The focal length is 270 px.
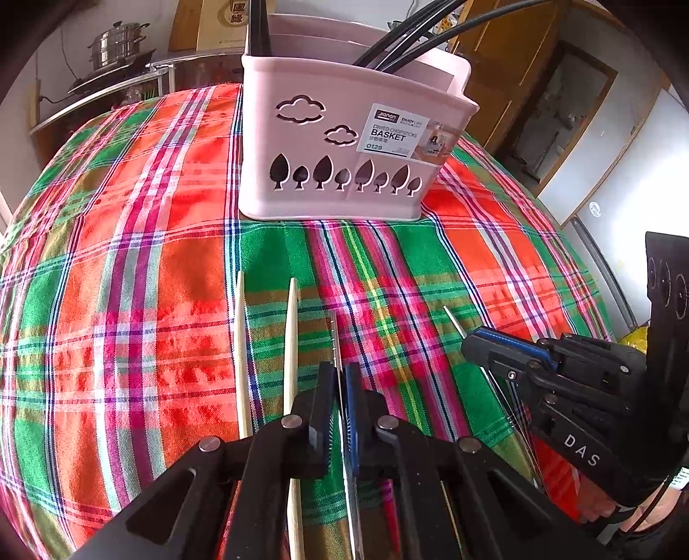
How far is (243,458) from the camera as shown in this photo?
6.4 cm

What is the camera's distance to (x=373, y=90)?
0.106 metres

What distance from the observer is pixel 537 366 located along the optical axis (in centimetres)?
10.4

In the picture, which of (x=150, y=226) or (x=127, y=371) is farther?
(x=150, y=226)

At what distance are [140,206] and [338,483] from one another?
22.1 centimetres

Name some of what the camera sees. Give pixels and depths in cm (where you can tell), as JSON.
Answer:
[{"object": "basket", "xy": [344, 142], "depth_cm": 13.7}, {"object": "worktop", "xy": [128, 258], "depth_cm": 12.7}, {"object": "stove", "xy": [112, 71]}, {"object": "steel steamer pot", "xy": [118, 43]}]

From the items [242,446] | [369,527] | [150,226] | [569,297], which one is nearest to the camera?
[242,446]

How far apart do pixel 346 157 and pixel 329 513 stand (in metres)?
0.194

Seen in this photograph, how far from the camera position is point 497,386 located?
146mm

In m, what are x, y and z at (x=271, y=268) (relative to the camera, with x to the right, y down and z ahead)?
(-0.041, -0.019, 0.149)

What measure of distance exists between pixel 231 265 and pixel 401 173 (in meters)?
0.128

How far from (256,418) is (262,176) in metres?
0.137

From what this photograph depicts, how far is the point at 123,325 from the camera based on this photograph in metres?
0.108

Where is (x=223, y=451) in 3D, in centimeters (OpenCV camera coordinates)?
(-3.5, 4.4, 6.3)

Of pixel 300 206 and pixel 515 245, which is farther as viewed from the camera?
pixel 515 245

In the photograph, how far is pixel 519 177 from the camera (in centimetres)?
243.8

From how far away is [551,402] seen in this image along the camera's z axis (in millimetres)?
81

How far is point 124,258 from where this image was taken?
126mm
